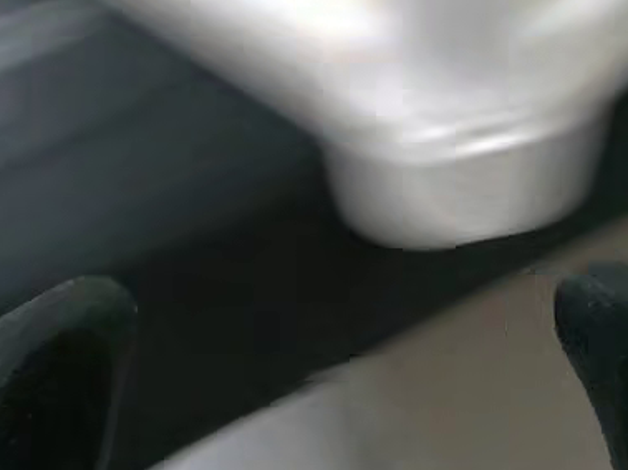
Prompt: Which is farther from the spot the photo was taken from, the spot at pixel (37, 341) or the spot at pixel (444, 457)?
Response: the spot at pixel (444, 457)

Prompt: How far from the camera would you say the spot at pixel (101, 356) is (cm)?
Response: approximately 8.8 cm

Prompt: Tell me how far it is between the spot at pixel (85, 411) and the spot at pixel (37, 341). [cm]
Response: approximately 1.1 cm

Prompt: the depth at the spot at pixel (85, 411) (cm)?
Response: approximately 8.1 cm

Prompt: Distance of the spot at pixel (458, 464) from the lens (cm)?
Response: approximately 84.2 cm

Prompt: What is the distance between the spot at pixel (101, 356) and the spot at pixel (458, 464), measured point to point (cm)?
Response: approximately 82.6 cm

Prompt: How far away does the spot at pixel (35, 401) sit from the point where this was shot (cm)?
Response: approximately 7.1 cm

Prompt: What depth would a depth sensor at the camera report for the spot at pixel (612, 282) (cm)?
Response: approximately 9.3 cm

